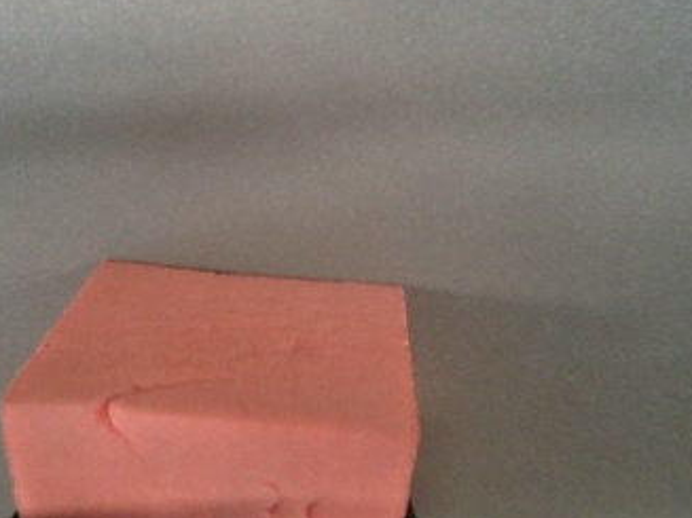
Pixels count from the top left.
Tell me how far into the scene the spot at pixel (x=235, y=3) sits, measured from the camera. 0.148 meters
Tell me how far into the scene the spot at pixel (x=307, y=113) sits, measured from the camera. 0.155 meters
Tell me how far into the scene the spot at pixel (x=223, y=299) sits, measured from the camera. 0.156 meters
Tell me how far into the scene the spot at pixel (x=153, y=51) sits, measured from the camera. 0.151 meters
